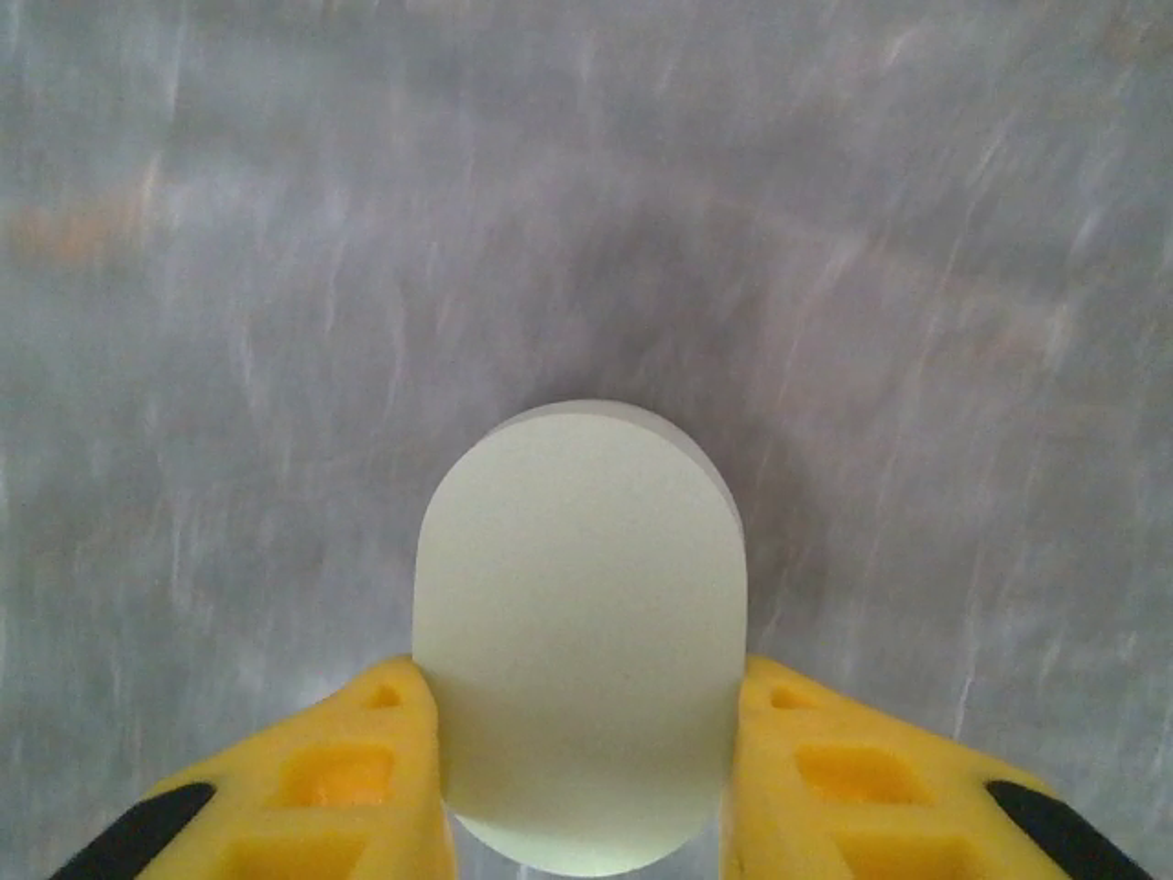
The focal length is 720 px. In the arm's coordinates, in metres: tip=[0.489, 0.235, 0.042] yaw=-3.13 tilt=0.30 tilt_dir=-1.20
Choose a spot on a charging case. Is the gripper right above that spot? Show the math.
Charging case: pixel (578, 587)
Where the gripper would land: (596, 703)
Gap right in the image ≈ -0.001 m
Gap up in the image ≈ 0.020 m
Image right, in the arm's axes = (cos(yaw), sin(yaw)) = (cos(-3.13), sin(-3.13)) = (-1.000, -0.012)
Image up, in the arm's axes = (-sin(yaw), cos(yaw)) = (0.012, -1.000)
Move = gap right × image right + gap up × image up = -0.001 × (-1.000, -0.012) + 0.020 × (0.012, -1.000) = (0.001, -0.020) m
Target = tip + move = (0.489, 0.235) + (0.001, -0.020) = (0.490, 0.215) m
Distance to move = √(0.001² + (-0.020)²) = 0.02002 m
Lined up (within 0.02 m)? 0.02002 ≥ 0.02, so no
